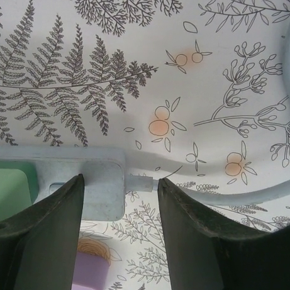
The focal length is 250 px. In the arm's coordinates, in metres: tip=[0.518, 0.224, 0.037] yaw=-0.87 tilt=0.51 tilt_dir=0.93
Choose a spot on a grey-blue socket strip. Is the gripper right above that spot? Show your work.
Grey-blue socket strip: pixel (104, 182)
Where the gripper would land: (121, 179)
Error right in the image ≈ -0.011 m
Error up in the image ≈ -0.002 m
Image right, in the arm's axes = (cos(yaw), sin(yaw)) = (cos(-0.87), sin(-0.87)) = (0.645, -0.764)
Image up, in the arm's axes = (-sin(yaw), cos(yaw)) = (0.764, 0.645)
Move = error right * image right + error up * image up = -0.011 * (0.645, -0.764) + (-0.002) * (0.764, 0.645) = (-0.009, 0.007) m
Goal = tip + move = (0.518, 0.224) + (-0.009, 0.007) = (0.509, 0.231) m
Distance to move = sqrt((-0.009)^2 + 0.007^2) = 0.011 m
Lined up (within 0.02 m)? 0.011 < 0.02, so yes
